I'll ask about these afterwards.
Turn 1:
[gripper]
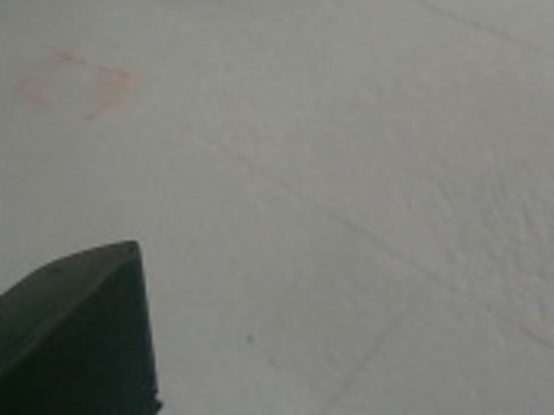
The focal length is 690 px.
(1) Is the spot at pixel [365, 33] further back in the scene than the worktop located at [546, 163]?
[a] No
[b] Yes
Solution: [b] Yes
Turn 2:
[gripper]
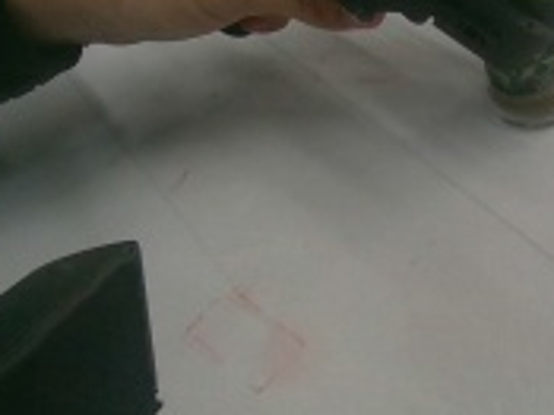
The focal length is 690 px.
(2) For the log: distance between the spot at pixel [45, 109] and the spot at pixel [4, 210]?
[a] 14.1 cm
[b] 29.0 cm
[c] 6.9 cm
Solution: [c] 6.9 cm
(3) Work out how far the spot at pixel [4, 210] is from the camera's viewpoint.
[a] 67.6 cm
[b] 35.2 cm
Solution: [b] 35.2 cm
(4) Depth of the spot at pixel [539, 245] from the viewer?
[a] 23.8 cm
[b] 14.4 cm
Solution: [a] 23.8 cm
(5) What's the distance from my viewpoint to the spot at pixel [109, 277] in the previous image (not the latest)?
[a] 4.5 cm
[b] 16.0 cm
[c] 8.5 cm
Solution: [c] 8.5 cm
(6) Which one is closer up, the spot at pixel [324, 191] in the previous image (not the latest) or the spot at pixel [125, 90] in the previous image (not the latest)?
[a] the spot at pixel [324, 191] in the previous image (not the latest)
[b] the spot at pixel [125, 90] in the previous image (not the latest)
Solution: [a] the spot at pixel [324, 191] in the previous image (not the latest)
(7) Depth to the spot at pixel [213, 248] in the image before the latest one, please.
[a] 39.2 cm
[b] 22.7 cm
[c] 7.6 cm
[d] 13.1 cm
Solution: [b] 22.7 cm
